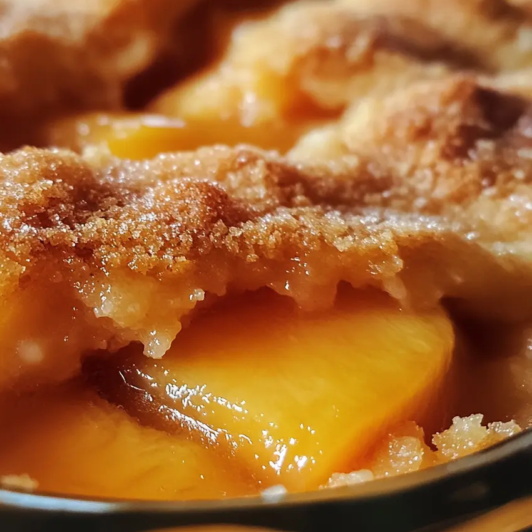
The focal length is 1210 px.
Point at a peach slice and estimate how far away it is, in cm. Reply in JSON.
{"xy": [290, 380], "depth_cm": 15.6}
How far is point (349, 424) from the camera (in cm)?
15.2
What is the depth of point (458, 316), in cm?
17.6
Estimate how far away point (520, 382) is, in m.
0.17
